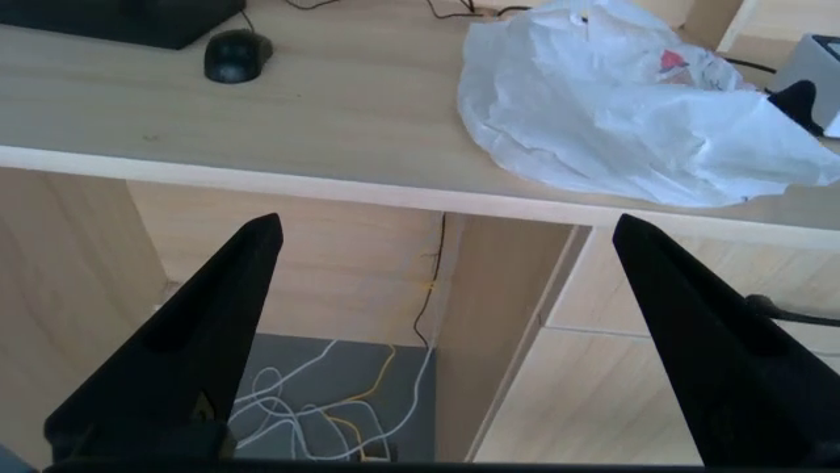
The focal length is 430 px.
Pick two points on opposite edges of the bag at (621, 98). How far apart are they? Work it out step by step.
Actual size ~ 26.5 cm
Opposite edges: (460, 75), (798, 124)
Size in pixels = sqrt((798 - 460)**2 + (124 - 75)**2) = 342 px
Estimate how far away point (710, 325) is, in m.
0.088
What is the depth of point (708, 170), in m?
0.262
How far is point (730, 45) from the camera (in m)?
0.607
